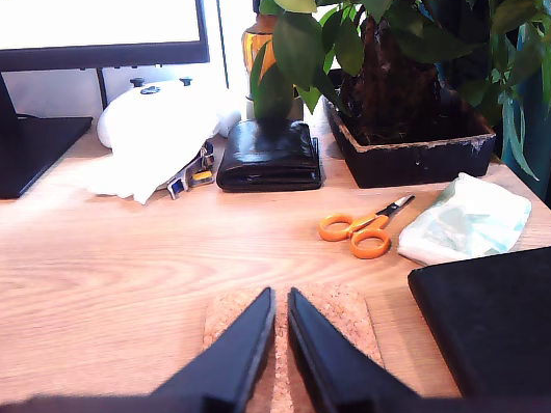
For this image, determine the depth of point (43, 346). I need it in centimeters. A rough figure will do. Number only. 29
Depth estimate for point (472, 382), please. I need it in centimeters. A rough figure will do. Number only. 22
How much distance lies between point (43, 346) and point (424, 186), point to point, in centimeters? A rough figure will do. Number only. 32
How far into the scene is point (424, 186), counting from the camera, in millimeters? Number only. 423
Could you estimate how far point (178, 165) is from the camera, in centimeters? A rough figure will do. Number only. 43
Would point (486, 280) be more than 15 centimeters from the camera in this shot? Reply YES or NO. YES
